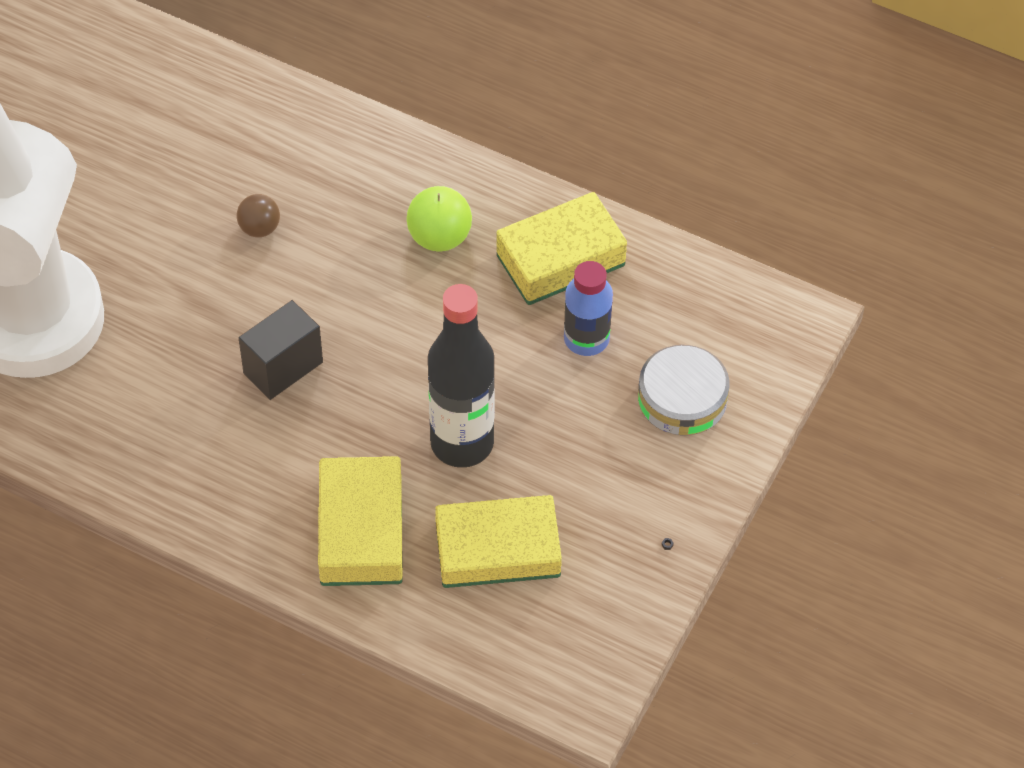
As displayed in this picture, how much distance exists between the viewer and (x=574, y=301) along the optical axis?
2.41 metres

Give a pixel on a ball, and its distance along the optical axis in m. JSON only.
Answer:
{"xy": [258, 215], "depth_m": 2.512}

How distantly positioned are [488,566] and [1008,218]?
1.47 metres

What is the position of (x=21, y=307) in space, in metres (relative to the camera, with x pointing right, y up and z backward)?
(-0.457, 0.071, -2.399)

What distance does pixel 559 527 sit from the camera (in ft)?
7.76

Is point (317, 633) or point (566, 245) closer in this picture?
point (317, 633)

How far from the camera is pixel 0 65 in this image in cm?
266.4

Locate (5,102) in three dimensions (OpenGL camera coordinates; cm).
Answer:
(-51.9, 28.9, -263.7)

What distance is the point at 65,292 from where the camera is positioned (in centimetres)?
243.3

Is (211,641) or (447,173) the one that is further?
(211,641)

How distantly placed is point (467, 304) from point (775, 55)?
1580 millimetres

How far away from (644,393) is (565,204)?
0.747 ft

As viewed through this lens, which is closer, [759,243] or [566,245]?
[566,245]

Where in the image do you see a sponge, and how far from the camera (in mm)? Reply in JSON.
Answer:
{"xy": [360, 521], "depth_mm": 2324}

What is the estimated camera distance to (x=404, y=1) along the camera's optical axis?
3.74m

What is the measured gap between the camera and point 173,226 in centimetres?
255.2

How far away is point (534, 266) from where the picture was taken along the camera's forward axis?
97.62 inches

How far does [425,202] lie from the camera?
2.50 metres

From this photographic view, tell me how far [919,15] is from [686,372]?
1460 millimetres
